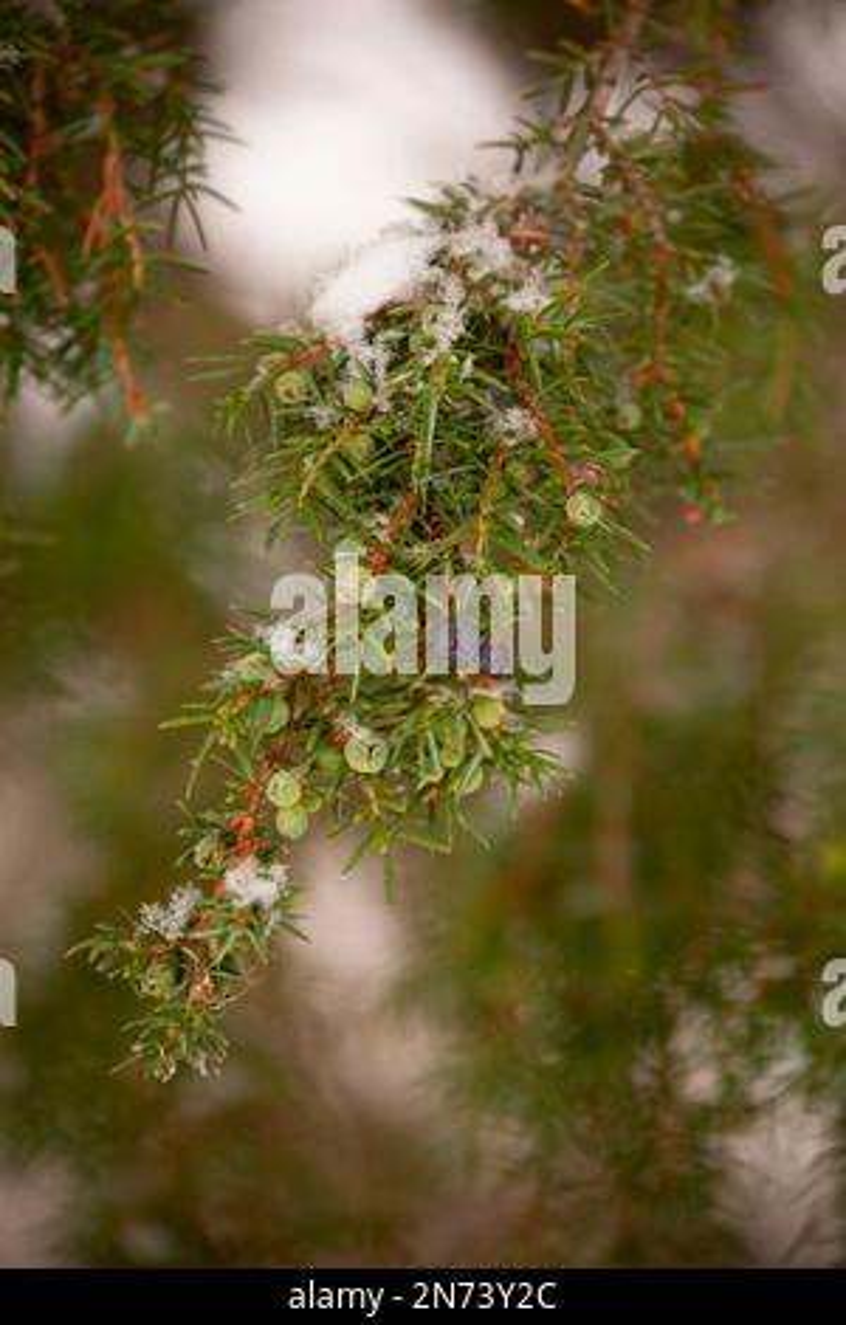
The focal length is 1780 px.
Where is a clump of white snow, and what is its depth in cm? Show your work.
Location: (373, 283)
Endpoints: (317, 328), (430, 232)
Size in the image = sqrt((430 - 317)^2 + (328 - 232)^2) = 148 px
Real size ≈ 2.6 cm
Depth = focal length * real size / size in the image = 1780 * 2.6 / 148 = 31.3 cm
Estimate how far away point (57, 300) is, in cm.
38.7
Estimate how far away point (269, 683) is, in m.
0.290
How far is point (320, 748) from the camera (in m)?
0.294
